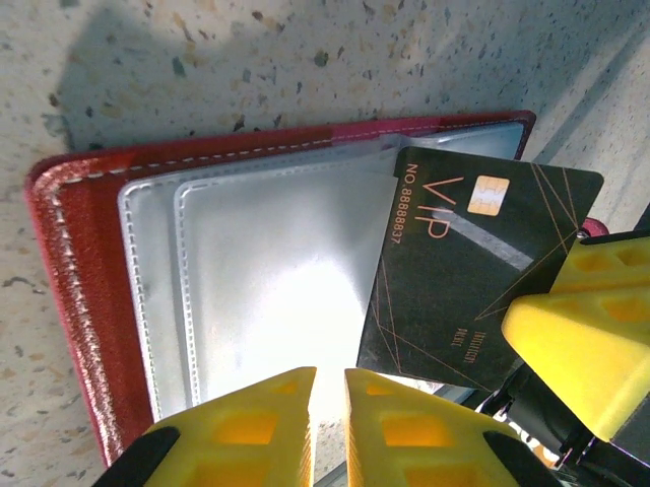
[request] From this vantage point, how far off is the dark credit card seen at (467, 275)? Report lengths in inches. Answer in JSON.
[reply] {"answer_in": 4.6}
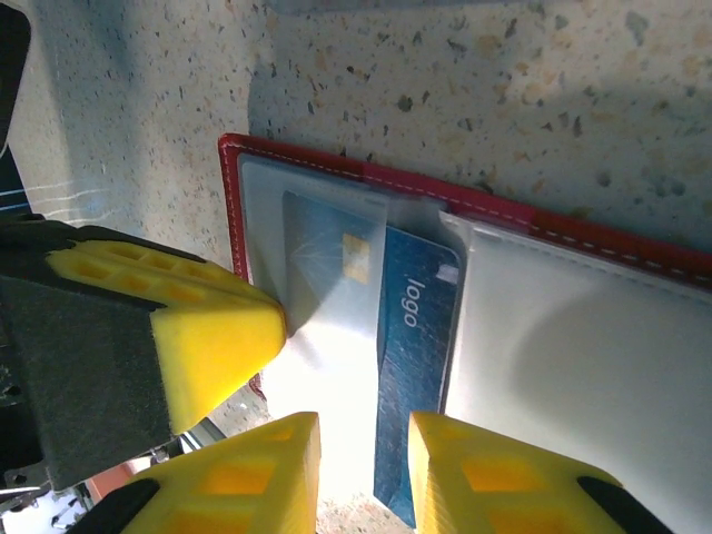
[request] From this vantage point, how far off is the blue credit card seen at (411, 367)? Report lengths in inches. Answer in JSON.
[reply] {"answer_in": 4.0}
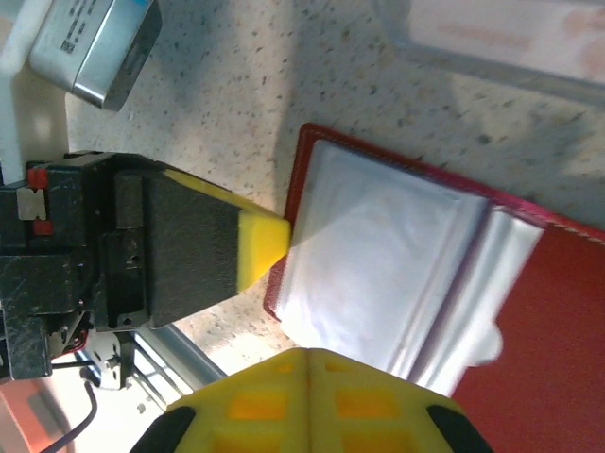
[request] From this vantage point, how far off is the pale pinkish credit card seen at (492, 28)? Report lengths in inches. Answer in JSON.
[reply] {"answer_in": 4.5}
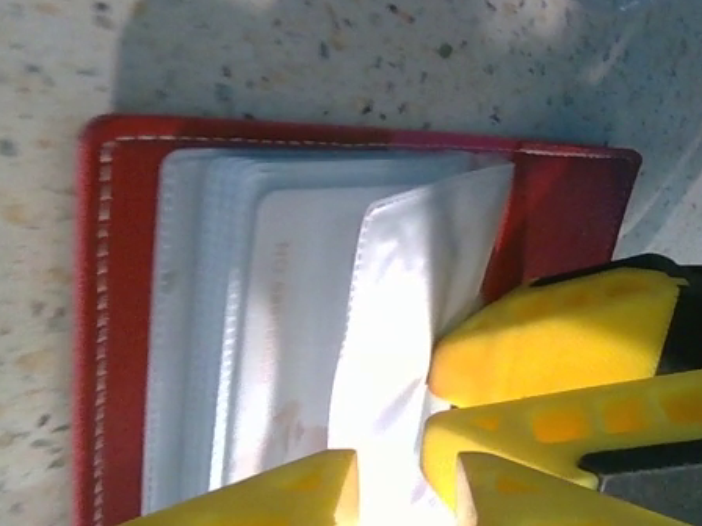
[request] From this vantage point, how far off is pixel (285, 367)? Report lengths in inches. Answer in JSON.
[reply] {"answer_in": 4.6}
